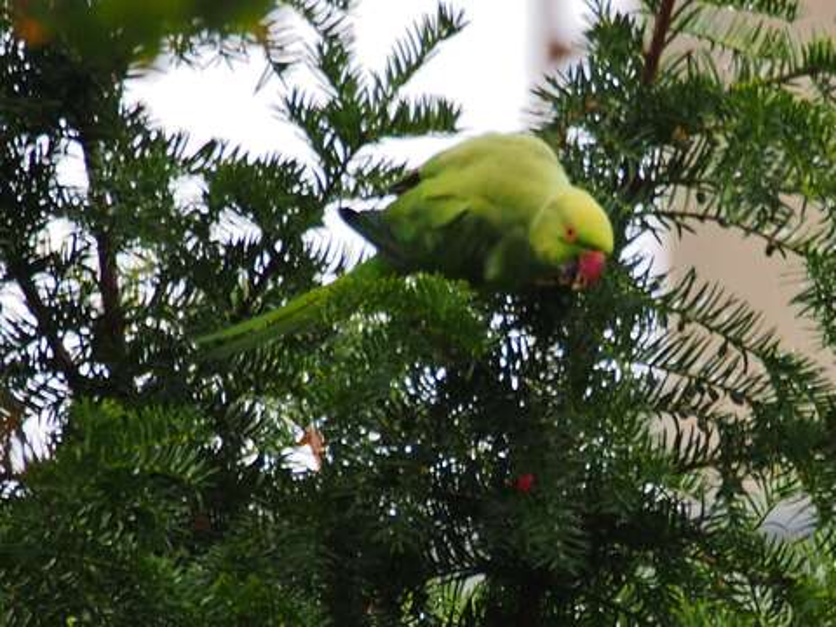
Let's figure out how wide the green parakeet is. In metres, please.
Around 0.11 m across.
